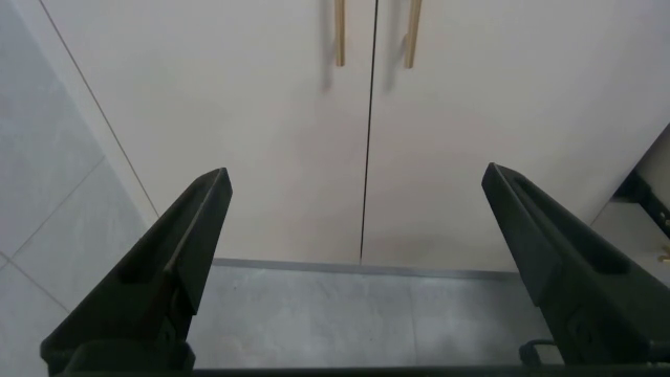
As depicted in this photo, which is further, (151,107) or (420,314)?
(420,314)

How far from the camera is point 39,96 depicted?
1.383 ft

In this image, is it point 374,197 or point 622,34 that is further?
point 374,197

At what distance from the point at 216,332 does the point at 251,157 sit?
0.41 meters

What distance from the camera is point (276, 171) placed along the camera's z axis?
54.1 cm

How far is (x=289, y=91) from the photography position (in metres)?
0.45

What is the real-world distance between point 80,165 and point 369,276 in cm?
60.2

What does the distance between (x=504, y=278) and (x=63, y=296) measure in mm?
852

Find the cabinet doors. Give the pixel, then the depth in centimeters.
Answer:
(362, 128), 48.1 centimeters

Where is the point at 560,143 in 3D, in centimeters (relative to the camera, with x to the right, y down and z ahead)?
(32.2, -6.4, 48.4)

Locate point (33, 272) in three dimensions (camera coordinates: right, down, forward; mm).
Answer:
(-388, 109, 426)

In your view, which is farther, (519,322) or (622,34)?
(519,322)

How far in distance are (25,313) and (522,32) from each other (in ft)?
2.27

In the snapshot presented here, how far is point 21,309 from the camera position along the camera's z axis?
1.355 ft

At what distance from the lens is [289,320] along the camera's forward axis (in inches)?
28.32

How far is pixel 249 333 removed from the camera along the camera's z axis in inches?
27.46

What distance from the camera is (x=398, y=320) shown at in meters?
0.72

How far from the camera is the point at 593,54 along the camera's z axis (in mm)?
397
